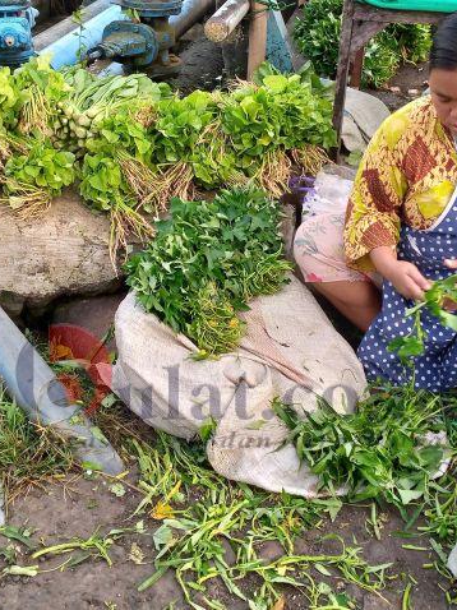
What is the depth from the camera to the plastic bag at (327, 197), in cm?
357.7
